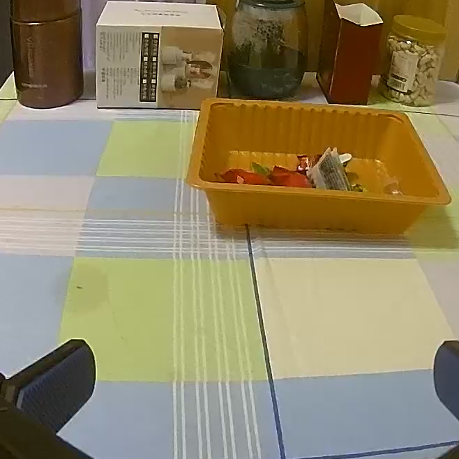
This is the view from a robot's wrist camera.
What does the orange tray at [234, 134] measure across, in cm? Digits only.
27.0

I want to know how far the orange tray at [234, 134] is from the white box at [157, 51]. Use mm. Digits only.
174

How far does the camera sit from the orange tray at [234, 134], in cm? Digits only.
67.1

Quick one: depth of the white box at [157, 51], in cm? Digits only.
70.5

